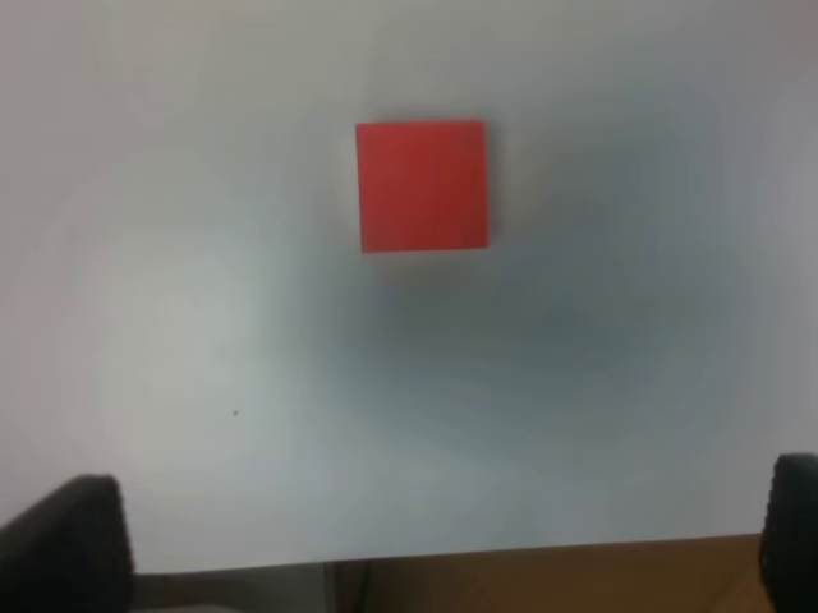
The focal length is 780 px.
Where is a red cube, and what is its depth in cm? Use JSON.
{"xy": [422, 169], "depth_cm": 23.5}
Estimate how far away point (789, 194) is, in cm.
28.4
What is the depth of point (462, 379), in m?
0.279
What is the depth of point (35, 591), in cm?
9.4
